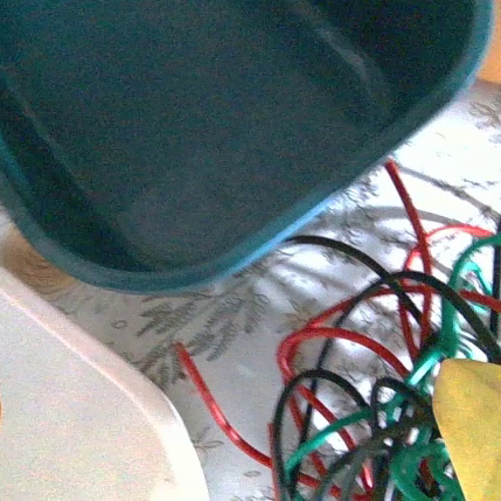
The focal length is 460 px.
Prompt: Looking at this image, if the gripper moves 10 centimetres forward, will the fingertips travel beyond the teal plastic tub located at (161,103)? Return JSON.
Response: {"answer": false}

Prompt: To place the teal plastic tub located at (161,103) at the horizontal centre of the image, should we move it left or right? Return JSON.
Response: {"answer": "right"}

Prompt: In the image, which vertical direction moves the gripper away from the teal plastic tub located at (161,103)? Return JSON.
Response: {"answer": "down"}

